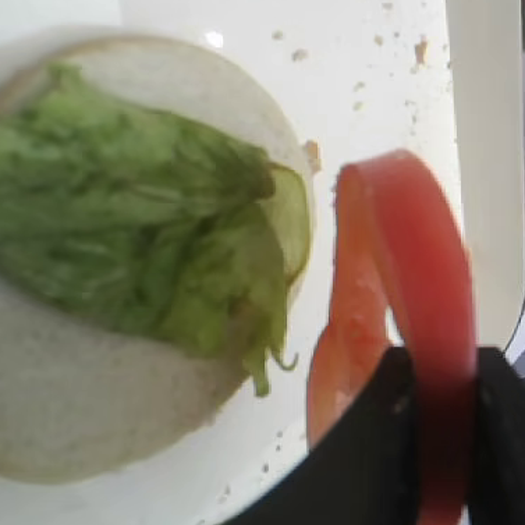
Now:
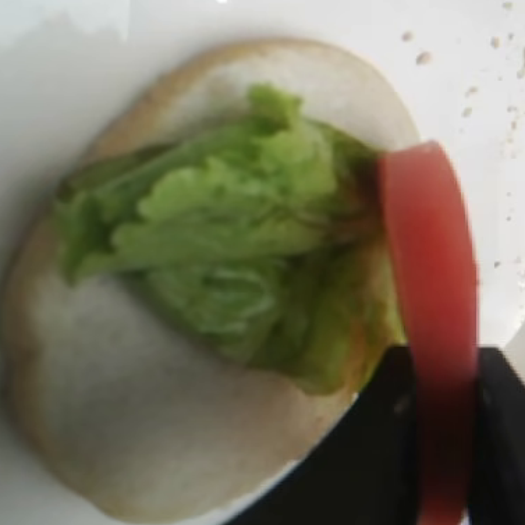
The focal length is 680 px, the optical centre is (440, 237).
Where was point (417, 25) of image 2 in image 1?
[288, 25]
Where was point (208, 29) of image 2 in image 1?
[59, 31]
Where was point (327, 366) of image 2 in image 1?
[199, 332]
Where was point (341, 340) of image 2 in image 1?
[207, 307]
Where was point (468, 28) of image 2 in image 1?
[346, 27]
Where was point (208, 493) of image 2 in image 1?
[96, 455]
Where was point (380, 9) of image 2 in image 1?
[244, 10]
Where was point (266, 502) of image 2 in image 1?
on the gripper
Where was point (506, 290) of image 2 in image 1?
hidden
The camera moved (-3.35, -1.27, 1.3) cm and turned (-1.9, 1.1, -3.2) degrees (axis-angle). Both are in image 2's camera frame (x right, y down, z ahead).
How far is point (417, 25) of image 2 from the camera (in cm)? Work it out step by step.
Match in image 1: (288, 25)
Lens distortion: small
With the camera's turn undone = (288, 25) rotated by (1.9, -1.1, 3.2) degrees = (285, -10)
Shift in x = 285 − 417 = -132 px
Pixels from centre = 285 − 440 = -155 px
Depth = (focal length × move right − pixels from centre × move ahead) ÷ shift = (680 × (-3.35) − (-155) × 1.3) ÷ (-132) = (-2278 − (-201.5)) ÷ (-132) = -2076.5 ÷ (-132) = 15.7 cm
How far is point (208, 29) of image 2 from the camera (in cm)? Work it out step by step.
Match in image 1: (59, 31)
Lens distortion: small
With the camera's turn undone = (59, 31) rotated by (1.9, -1.1, 3.2) degrees = (50, -18)
Shift in x = 50 − 208 = -158 px
Pixels from centre = 50 − 440 = -390 px
Depth = (focal length × move right − pixels from centre × move ahead) ÷ shift = (680 × (-3.35) − (-390) × 1.3) ÷ (-158) = (-2278 − (-507)) ÷ (-158) = -1771 ÷ (-158) = 11.2 cm
